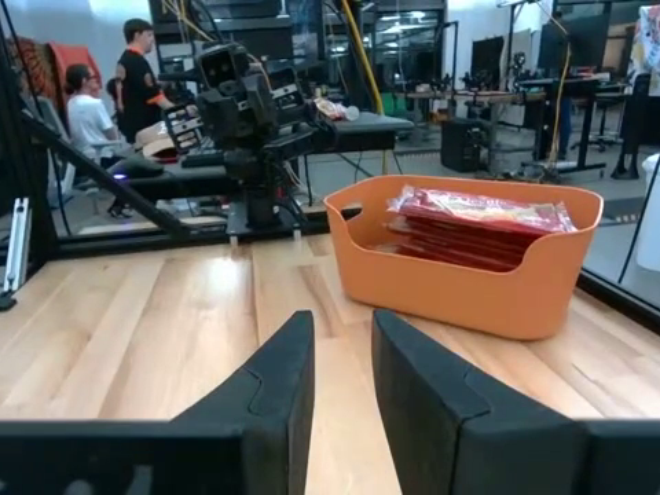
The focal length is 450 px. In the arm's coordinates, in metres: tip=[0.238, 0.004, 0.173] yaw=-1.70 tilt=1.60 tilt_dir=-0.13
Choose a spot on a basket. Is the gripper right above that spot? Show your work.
Basket: at (508, 304)
Going straight down, the gripper lands: below the picture
Gap right in the picture ≈ 0.171 m
Gap up in the picture ≈ 0.281 m
Picture right, in the arm's axes = (cos(yaw), sin(yaw)) = (cos(-1.70), sin(-1.70)) = (-0.129, -0.992)
Picture up, in the arm's axes = (-sin(yaw), cos(yaw)) = (0.992, -0.129)
Move = gap right × picture right + gap up × picture up = 0.171 × (-0.129, -0.992) + 0.281 × (0.992, -0.129) = (0.257, -0.206) m
New position = tip + move = (0.238, 0.004) + (0.257, -0.206) = (0.495, -0.202) m
Distance to move = √(0.257² + (-0.206)²) = 0.329 m
Lined up (within 0.02 m)? 0.329 ≥ 0.02, so no
